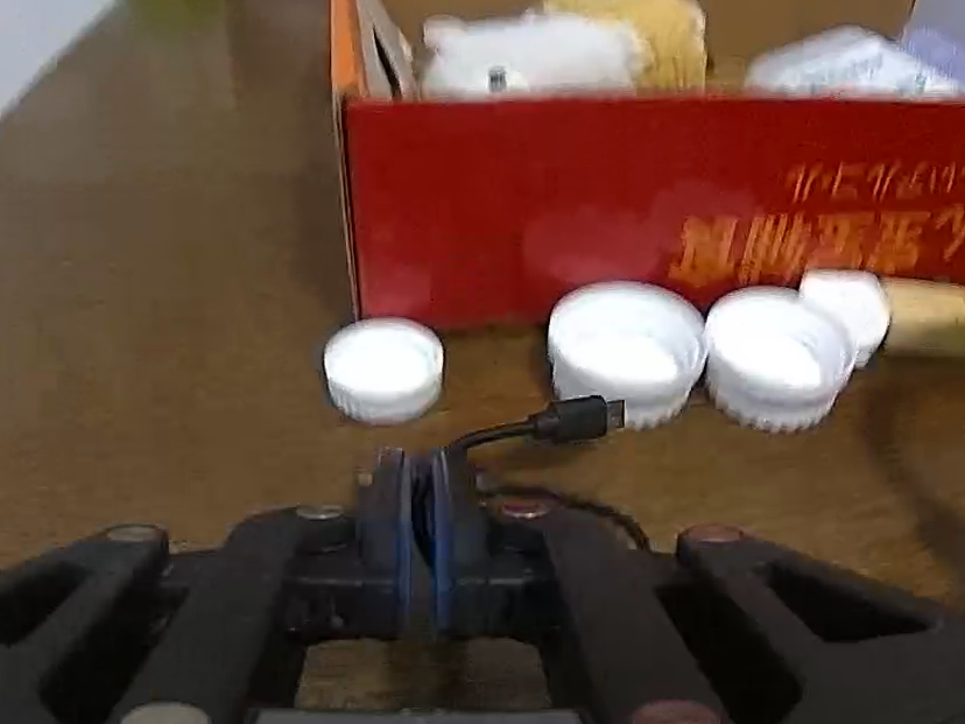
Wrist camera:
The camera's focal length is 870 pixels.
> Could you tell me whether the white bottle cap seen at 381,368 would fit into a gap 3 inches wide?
yes
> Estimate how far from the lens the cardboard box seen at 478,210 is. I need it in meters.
0.218 meters
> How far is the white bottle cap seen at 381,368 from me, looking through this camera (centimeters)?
21.5 centimeters
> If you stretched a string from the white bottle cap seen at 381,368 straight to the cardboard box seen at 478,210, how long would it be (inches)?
1.8 inches
